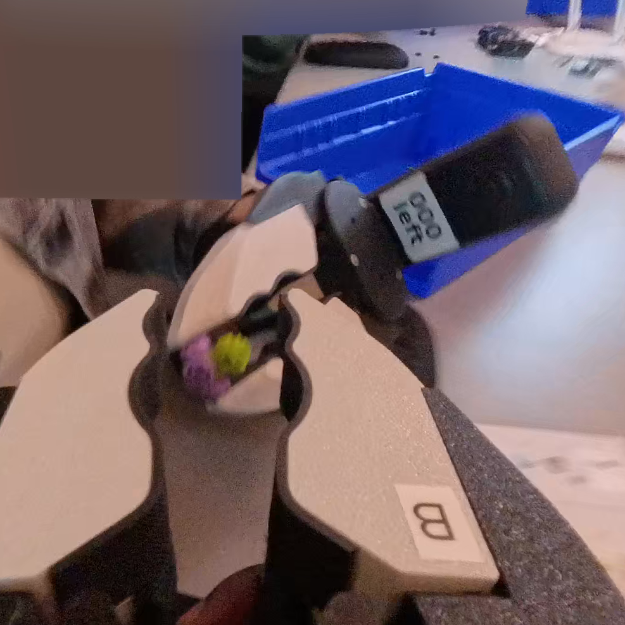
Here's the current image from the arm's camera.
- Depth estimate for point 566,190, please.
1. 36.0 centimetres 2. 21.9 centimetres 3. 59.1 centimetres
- 2.
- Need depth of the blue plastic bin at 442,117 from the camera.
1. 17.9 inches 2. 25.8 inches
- 2.
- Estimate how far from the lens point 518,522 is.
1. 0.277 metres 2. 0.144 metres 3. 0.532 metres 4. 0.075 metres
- 4.
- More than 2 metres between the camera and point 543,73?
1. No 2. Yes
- 1.
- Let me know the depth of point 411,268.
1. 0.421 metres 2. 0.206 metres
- 1.
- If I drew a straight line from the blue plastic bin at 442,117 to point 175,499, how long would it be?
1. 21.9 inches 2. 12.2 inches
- 1.
